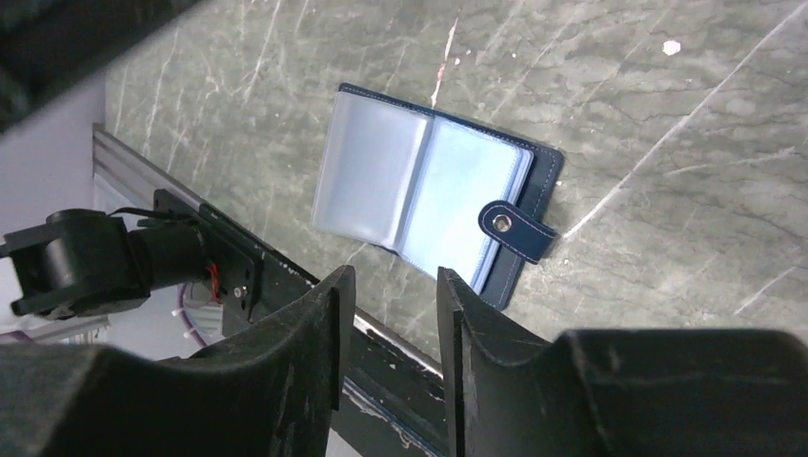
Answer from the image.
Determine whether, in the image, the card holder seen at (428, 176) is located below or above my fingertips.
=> Above
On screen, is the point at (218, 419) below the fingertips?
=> Yes
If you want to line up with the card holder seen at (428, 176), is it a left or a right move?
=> Right
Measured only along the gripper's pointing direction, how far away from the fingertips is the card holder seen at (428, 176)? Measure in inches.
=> 4.4 inches
